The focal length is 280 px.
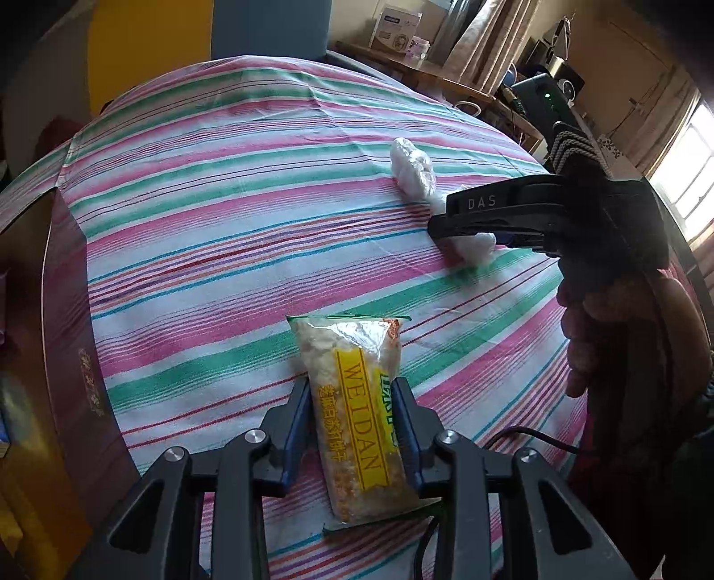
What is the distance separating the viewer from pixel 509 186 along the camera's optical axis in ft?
0.341

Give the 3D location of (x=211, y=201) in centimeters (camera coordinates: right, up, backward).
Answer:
(-10.6, 8.3, -17.7)

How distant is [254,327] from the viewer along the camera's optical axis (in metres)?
0.141

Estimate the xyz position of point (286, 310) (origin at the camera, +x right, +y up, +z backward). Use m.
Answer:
(-0.036, 0.001, -0.151)

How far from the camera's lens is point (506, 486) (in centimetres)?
6.1

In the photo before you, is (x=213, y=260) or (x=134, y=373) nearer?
(x=134, y=373)

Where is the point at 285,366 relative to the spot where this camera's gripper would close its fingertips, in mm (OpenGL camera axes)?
(-33, 7, -5)

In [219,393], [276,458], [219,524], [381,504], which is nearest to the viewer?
[219,524]

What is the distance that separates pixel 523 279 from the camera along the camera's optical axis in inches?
8.71

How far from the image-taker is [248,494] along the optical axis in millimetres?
53

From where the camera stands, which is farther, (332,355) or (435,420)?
(332,355)

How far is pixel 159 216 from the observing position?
0.159 metres

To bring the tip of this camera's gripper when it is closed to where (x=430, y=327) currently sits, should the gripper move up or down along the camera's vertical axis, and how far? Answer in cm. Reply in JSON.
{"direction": "up", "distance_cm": 2.5}

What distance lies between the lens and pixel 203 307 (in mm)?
138

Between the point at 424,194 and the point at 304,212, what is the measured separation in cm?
10.8

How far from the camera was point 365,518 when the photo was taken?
93mm

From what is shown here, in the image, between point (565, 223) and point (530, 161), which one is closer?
point (565, 223)

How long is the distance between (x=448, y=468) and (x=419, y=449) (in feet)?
0.036

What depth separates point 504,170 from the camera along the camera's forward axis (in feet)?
1.168

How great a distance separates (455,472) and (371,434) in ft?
0.154

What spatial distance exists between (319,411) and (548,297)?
0.796 ft

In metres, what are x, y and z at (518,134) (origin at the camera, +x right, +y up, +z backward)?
(1.159, 1.224, -1.332)

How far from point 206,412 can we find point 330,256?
0.121 m

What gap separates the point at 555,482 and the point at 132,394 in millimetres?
177

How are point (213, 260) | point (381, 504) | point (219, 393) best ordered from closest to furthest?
1. point (381, 504)
2. point (219, 393)
3. point (213, 260)

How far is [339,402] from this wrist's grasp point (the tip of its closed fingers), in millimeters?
23

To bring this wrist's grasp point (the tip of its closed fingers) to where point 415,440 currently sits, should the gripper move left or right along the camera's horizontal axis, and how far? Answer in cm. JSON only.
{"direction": "right", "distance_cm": 2.1}
